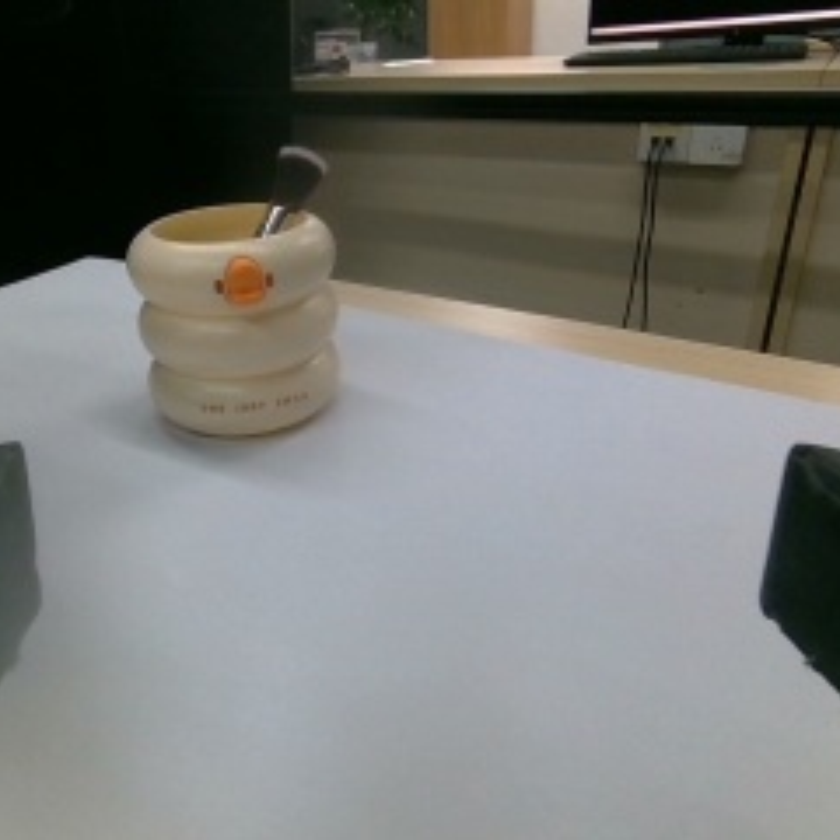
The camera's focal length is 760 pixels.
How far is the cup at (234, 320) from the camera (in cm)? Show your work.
True size ≈ 9.4 cm
Edges: (141, 325), (333, 315)
Size in the image = √((333 − 141)² + (325 − 315)²) = 192 px
Depth = focal length × true size / size in the image = 760 × 9.4 / 192 = 37.2 cm
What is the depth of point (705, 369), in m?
0.47
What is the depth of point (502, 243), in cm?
159.5
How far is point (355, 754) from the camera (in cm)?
21.4
